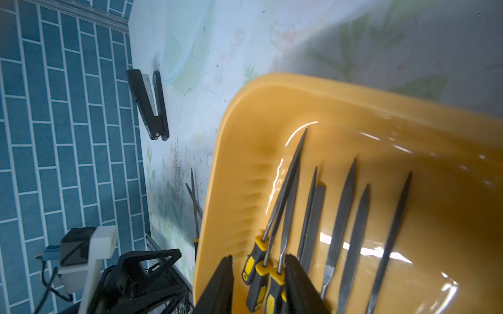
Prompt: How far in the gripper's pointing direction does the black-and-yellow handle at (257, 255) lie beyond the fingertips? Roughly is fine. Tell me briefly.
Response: Close to 6 cm.

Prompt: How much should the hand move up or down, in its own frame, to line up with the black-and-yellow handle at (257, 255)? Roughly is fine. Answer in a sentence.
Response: It's 7 cm down.

